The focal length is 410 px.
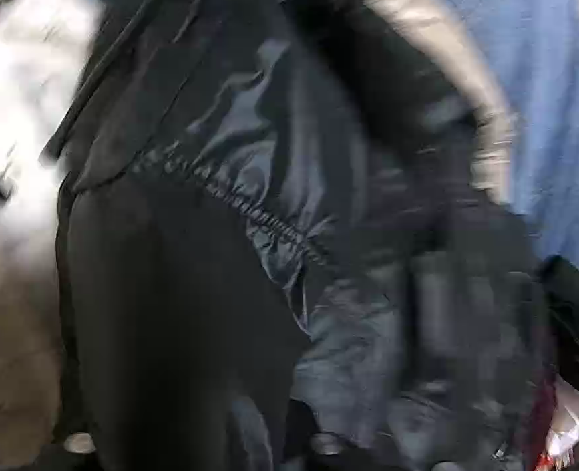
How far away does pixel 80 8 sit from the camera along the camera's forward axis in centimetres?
17.0

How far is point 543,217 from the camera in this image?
0.559 m

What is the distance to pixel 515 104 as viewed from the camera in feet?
1.348

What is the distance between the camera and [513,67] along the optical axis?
37.8cm
